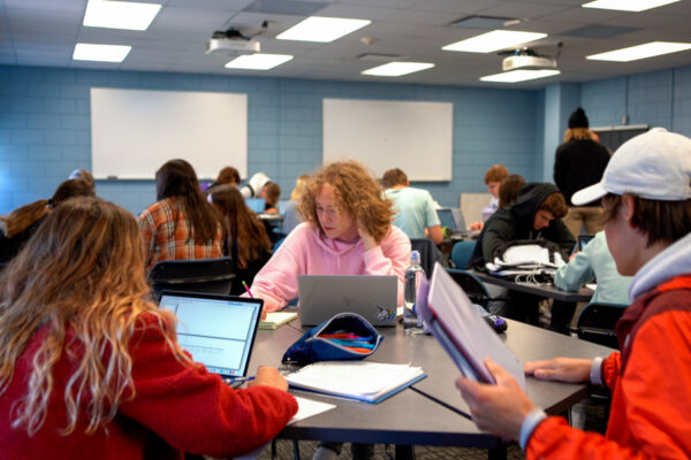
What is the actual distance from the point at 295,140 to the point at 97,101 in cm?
290

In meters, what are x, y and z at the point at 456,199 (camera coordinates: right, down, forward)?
(1.86, -0.51, 11.55)

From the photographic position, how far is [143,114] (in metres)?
9.78

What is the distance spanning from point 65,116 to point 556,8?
6.69 metres

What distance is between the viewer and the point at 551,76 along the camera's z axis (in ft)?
33.3

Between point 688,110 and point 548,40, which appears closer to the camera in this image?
point 548,40

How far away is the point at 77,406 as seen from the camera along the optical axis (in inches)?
45.4

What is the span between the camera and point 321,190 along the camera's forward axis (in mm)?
2799

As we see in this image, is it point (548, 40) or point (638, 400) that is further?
point (548, 40)

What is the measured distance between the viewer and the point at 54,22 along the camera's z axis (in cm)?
656

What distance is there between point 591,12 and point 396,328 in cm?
487

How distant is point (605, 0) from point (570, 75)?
4.51 meters

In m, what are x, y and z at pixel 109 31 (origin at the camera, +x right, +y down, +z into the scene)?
(-2.37, -2.00, 6.95)

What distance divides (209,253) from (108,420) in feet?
8.98

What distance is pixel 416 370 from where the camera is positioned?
1697 mm

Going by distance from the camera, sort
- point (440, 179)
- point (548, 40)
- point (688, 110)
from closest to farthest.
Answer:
point (548, 40) < point (688, 110) < point (440, 179)

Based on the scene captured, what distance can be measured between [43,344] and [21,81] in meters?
9.28

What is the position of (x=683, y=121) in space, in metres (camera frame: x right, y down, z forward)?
(4.44, -1.43, 9.05)

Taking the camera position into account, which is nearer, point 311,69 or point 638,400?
point 638,400

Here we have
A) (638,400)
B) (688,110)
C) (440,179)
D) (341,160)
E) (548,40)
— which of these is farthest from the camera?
(440,179)

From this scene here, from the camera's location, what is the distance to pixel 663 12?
6.09m

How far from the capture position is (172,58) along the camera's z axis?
865 centimetres

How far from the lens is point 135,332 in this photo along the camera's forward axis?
120 cm
